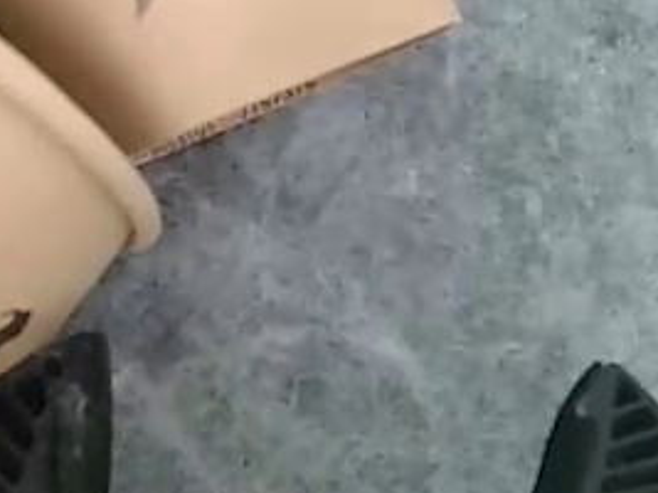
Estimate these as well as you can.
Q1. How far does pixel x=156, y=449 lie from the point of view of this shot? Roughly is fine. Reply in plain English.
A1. The camera is 16 centimetres from pixel x=156, y=449.

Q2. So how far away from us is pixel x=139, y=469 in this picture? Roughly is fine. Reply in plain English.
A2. 15 centimetres or so.

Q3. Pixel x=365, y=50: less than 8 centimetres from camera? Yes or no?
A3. No

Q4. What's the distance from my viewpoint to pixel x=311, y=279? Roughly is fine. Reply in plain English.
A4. That's 17 centimetres.

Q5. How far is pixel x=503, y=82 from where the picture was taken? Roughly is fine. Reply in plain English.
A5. Somewhere near 19 centimetres.

